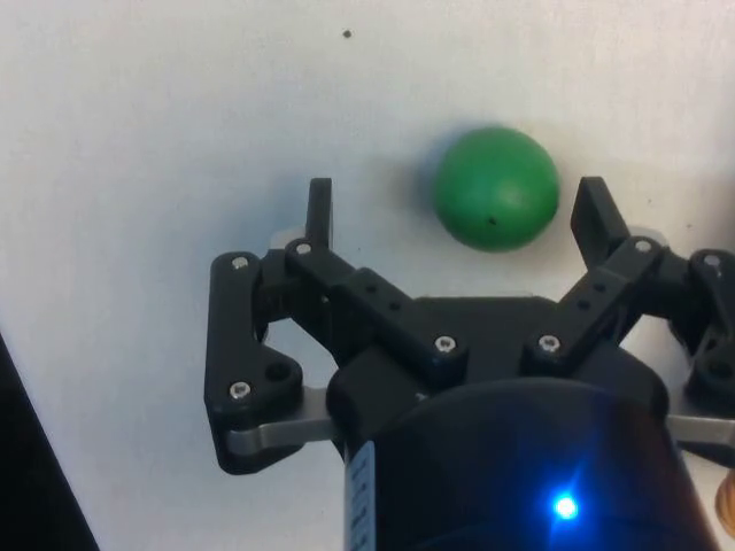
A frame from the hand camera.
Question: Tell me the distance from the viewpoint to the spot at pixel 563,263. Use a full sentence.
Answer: The estimated depth of the spot at pixel 563,263 from the camera is 28.8 centimeters.

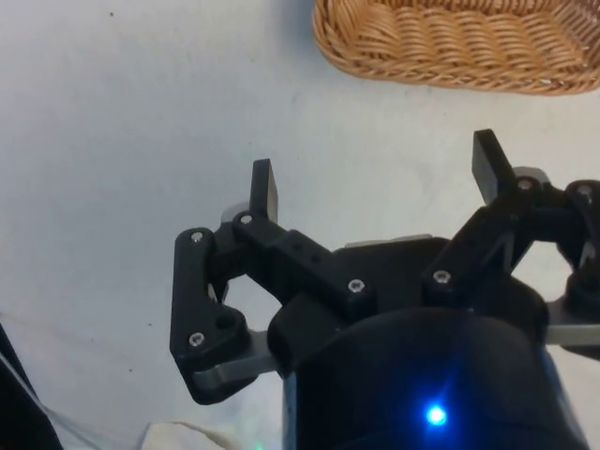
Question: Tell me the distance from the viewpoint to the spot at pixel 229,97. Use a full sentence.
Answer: The estimated depth of the spot at pixel 229,97 from the camera is 42.7 centimeters.

